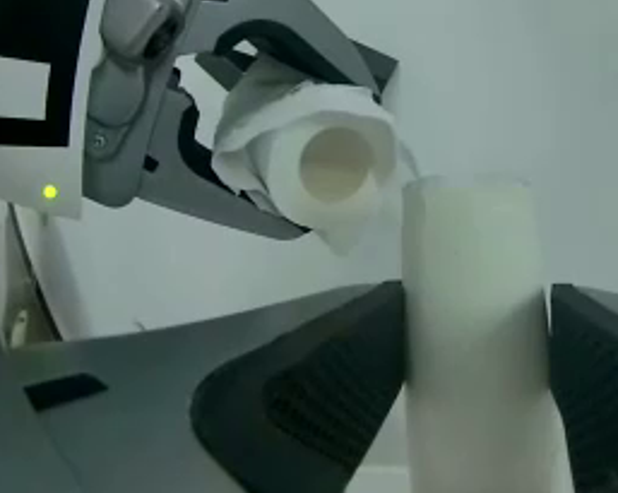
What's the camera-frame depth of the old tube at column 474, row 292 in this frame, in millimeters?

The depth is 101 mm.

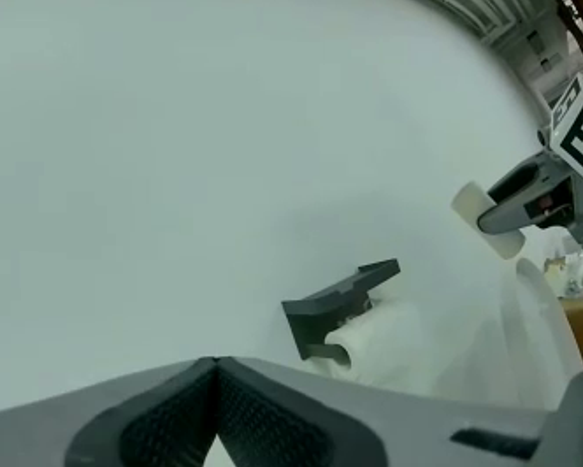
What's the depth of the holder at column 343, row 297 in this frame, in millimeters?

The depth is 350 mm.

